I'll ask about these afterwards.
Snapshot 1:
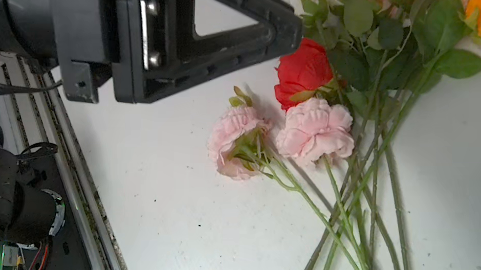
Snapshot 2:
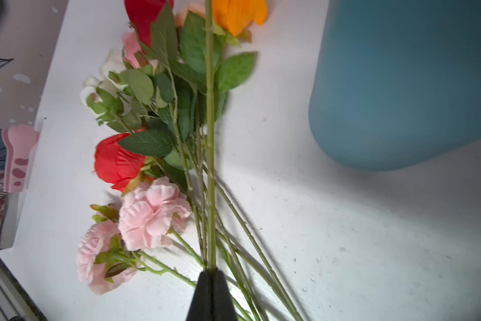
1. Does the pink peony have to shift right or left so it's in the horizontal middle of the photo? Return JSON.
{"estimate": "right"}
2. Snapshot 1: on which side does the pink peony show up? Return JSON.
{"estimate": "right"}
